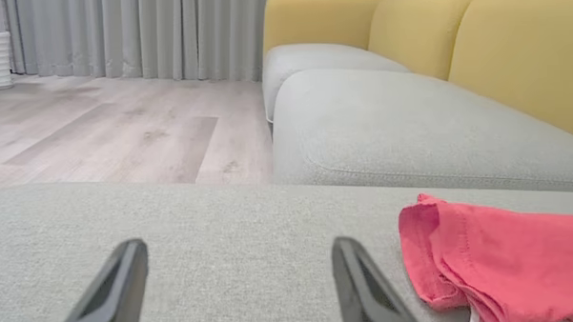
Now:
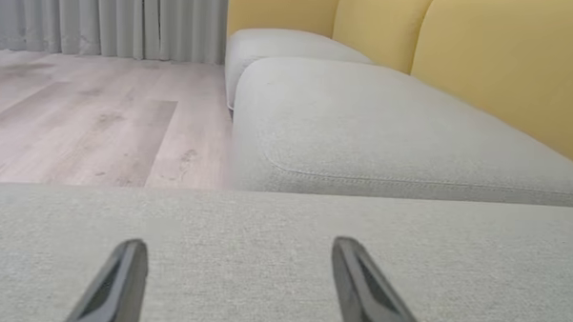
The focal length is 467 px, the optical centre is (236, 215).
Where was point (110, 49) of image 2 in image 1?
[151, 71]
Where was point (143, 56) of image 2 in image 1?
[183, 77]
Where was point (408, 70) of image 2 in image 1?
[445, 76]
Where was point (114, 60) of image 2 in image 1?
[156, 81]
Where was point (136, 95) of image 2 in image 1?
[178, 113]
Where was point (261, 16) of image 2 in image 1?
[297, 32]
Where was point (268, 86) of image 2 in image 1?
[307, 95]
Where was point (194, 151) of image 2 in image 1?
[236, 163]
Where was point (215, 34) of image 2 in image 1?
[252, 53]
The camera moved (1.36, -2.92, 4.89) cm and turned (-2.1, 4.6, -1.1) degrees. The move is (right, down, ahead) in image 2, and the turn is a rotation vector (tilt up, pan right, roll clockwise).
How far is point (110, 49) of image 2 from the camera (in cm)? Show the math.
In image 1: (151, 71)
Lens distortion: small
Without the rotation = (151, 71) rotated by (2.1, -4.6, 1.1) degrees = (113, 47)
Parallax in x = 113 − 110 = 3 px, too small to triangulate
Depth ≈ 352.4 cm
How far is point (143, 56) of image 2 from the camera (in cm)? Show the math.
In image 1: (183, 77)
Lens distortion: small
Without the rotation = (183, 77) rotated by (2.1, -4.6, 1.1) degrees = (147, 55)
Parallax in x = 147 − 143 = 4 px, too small to triangulate
Depth ≈ 356.0 cm
